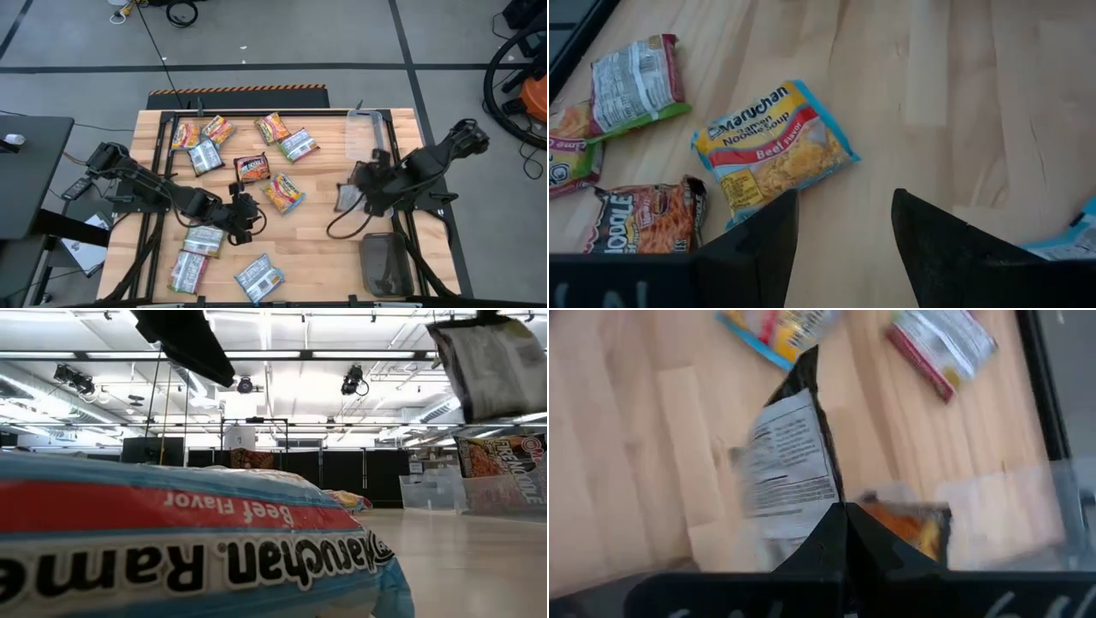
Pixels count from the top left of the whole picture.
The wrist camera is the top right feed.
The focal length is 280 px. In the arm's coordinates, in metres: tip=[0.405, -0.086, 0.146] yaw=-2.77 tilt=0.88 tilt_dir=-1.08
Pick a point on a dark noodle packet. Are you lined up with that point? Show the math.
Dark noodle packet: at (643, 219)
Where the gripper would land if lowered straight down: (860, 263)
Offset right in the picture ≈ -0.187 m
Offset up in the picture ≈ 0.034 m
Picture right, in the arm's axes = (cos(yaw), sin(yaw)) = (cos(-2.77), sin(-2.77)) = (-0.932, -0.363)
Picture up, in the arm's axes = (-sin(yaw), cos(yaw)) = (0.363, -0.932)
Move = offset right * picture right + offset up * picture up = -0.187 * (-0.932, -0.363) + 0.034 * (0.363, -0.932) = (0.187, 0.036) m
Goal = tip + move = (0.405, -0.086) + (0.187, 0.036) = (0.592, -0.050) m
Distance to move = sqrt(0.187^2 + 0.036^2) = 0.190 m
Lined up (within 0.02 m)? 0.190 >= 0.02, so no
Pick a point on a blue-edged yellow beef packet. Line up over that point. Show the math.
Blue-edged yellow beef packet: at (770, 145)
Where the gripper would land if lowered straight down: (860, 263)
Offset right in the picture ≈ -0.076 m
Offset up in the picture ≈ 0.098 m
Picture right, in the arm's axes = (cos(yaw), sin(yaw)) = (cos(-2.77), sin(-2.77)) = (-0.932, -0.363)
Picture up, in the arm's axes = (-sin(yaw), cos(yaw)) = (0.363, -0.932)
Move = offset right * picture right + offset up * picture up = -0.076 * (-0.932, -0.363) + 0.098 * (0.363, -0.932) = (0.106, -0.064) m
Goal = tip + move = (0.405, -0.086) + (0.106, -0.064) = (0.511, -0.150) m
Distance to move = sqrt(0.106^2 + (-0.064)^2) = 0.124 m
Lined up already (within 0.02 m)? 0.124 >= 0.02, so no
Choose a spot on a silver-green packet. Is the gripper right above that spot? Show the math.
Silver-green packet: at (635, 81)
Where the gripper would land if lowered straight down: (860, 263)
Offset right in the picture ≈ -0.247 m
Offset up in the picture ≈ 0.195 m
Picture right, in the arm's axes = (cos(yaw), sin(yaw)) = (cos(-2.77), sin(-2.77)) = (-0.932, -0.363)
Picture up, in the arm's axes = (-sin(yaw), cos(yaw)) = (0.363, -0.932)
Move = offset right * picture right + offset up * picture up = -0.247 * (-0.932, -0.363) + 0.195 * (0.363, -0.932) = (0.301, -0.092) m
Goal = tip + move = (0.405, -0.086) + (0.301, -0.092) = (0.706, -0.178) m
Distance to move = sqrt(0.301^2 + (-0.092)^2) = 0.315 m
Lined up (within 0.02 m)? 0.315 >= 0.02, so no
